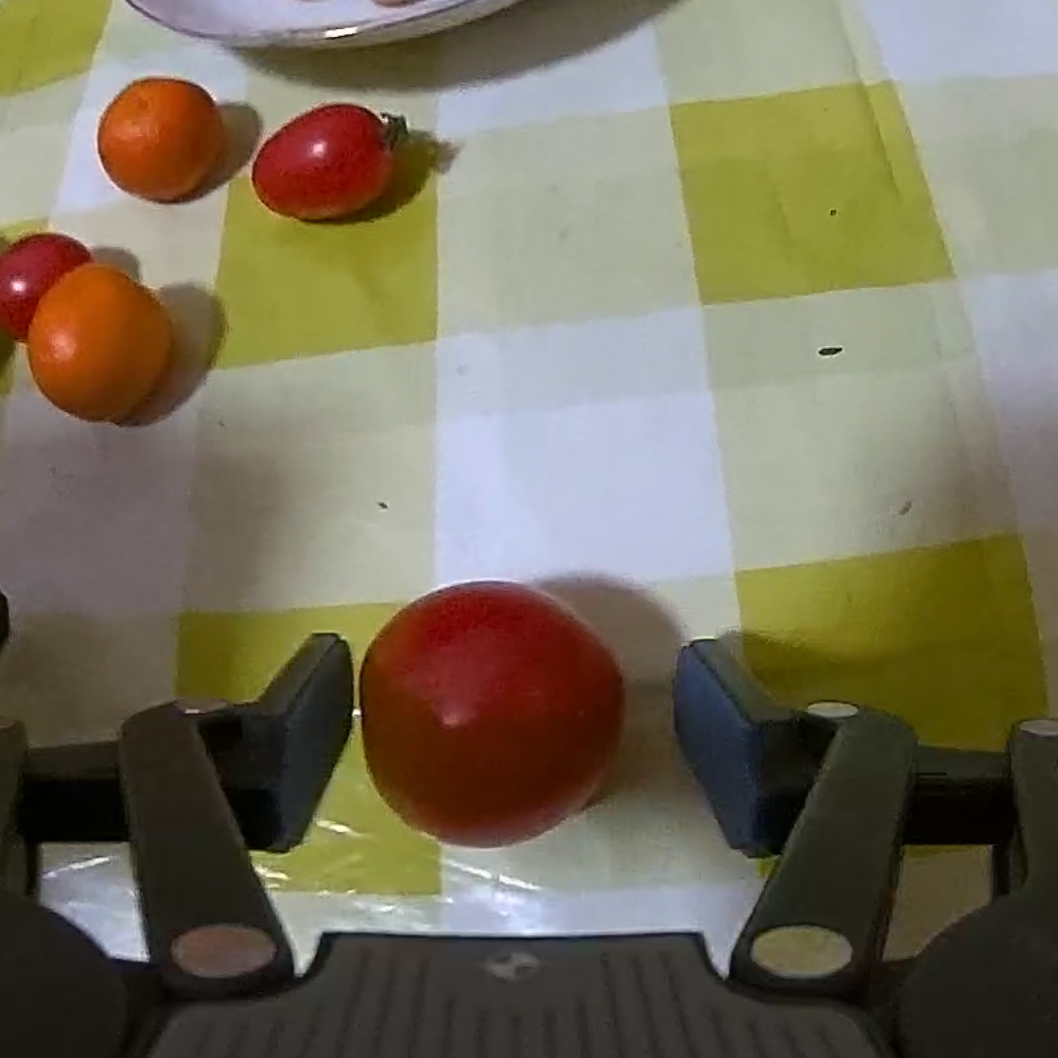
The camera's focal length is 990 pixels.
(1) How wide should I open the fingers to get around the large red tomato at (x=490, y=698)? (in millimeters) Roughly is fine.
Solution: 36 millimeters
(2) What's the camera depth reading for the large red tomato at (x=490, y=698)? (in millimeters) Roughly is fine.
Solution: 125 millimeters
